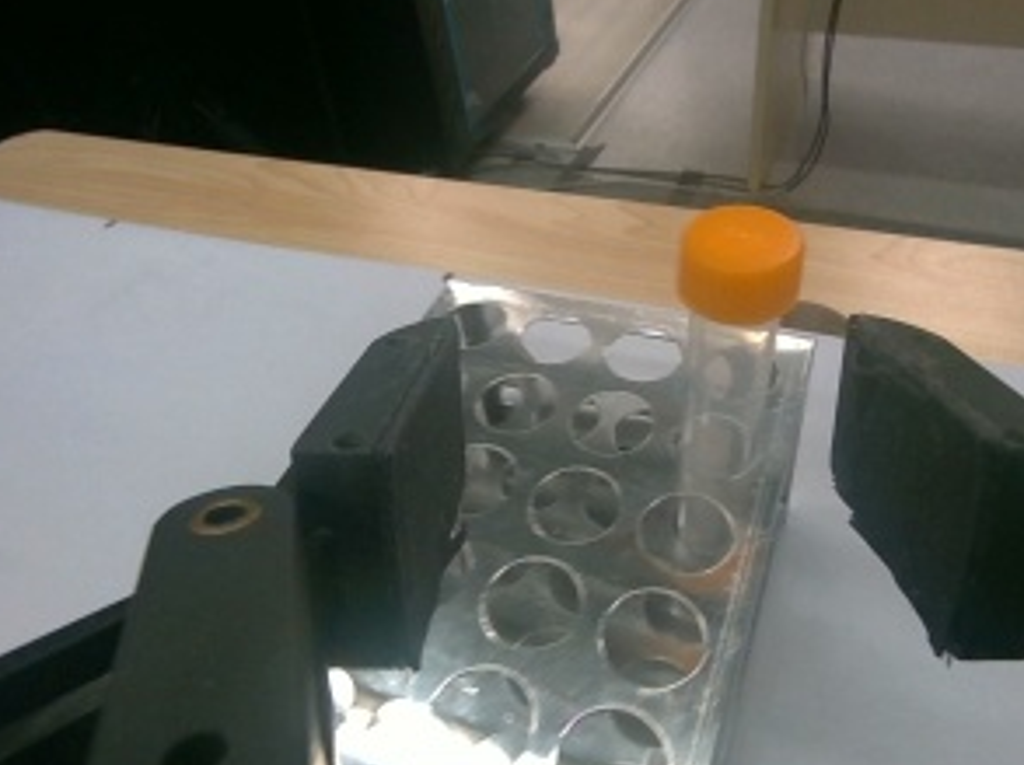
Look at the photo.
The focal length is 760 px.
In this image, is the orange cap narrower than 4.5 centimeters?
yes

